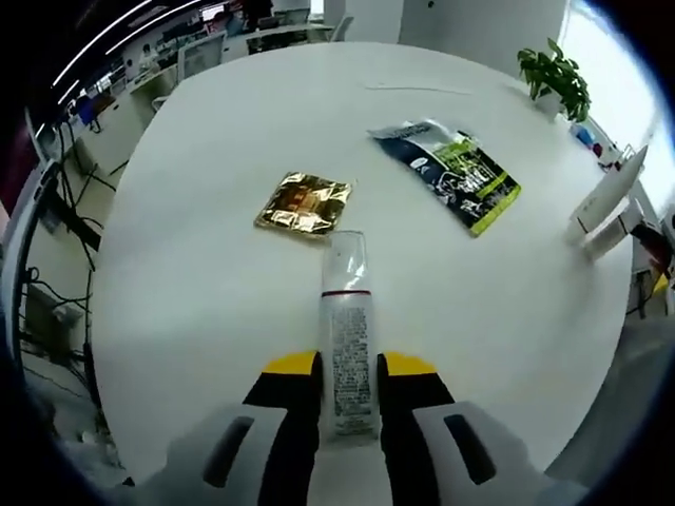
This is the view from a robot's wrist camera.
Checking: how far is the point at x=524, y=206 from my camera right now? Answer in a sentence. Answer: Relative to the camera, the point at x=524, y=206 sits at a depth of 191 mm.
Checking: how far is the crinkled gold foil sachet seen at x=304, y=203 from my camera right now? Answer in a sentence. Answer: Relative to the camera, the crinkled gold foil sachet seen at x=304, y=203 sits at a depth of 177 mm.
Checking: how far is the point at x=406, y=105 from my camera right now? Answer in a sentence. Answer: Relative to the camera, the point at x=406, y=105 sits at a depth of 275 mm.
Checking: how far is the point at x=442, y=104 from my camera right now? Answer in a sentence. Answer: Relative to the camera, the point at x=442, y=104 sits at a depth of 293 mm.
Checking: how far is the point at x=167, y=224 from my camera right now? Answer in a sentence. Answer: Relative to the camera, the point at x=167, y=224 sits at a depth of 171 mm.
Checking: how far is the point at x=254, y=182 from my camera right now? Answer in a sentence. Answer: Relative to the camera, the point at x=254, y=182 sits at a depth of 191 mm.
